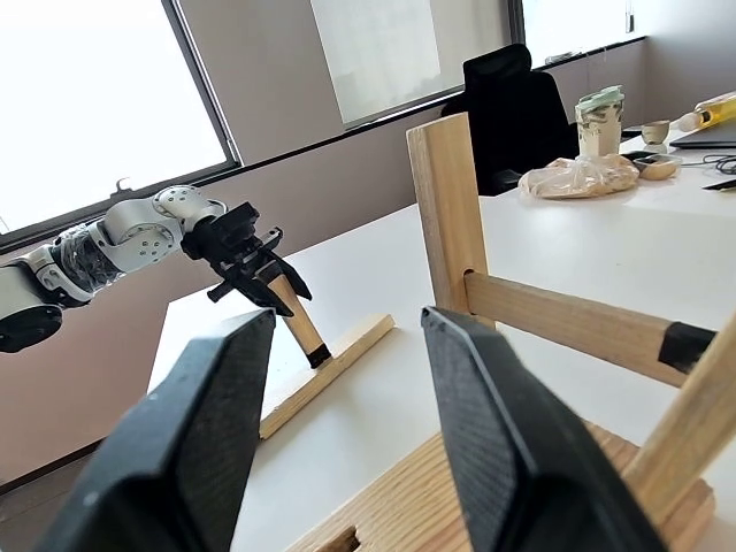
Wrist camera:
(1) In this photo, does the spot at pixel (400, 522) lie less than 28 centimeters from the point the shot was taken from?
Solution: yes
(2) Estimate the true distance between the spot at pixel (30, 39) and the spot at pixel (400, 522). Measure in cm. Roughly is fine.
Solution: 163 centimeters
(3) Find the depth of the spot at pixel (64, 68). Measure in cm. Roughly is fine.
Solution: 109 centimeters
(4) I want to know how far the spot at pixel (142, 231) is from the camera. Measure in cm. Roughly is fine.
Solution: 36 centimeters
